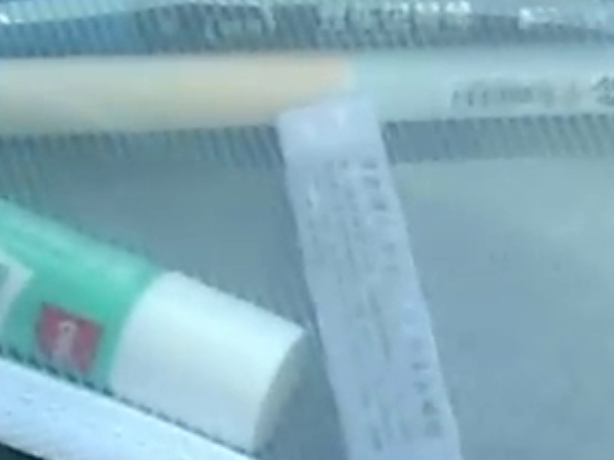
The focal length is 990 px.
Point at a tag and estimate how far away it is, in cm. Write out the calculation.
Position in the image: (359, 271)
Edge pixels: (315, 307), (418, 284)
Size in the image = √((418 - 315)² + (307 - 284)²) = 106 px
Real size ≈ 1.7 cm
Distance = focal length · real size / size in the image = 990 · 1.7 / 106 = 15.9 cm
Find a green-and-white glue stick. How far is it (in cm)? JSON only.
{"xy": [71, 304], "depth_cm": 13.7}
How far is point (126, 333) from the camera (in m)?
0.138
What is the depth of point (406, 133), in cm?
16.9
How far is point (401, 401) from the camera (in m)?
0.157
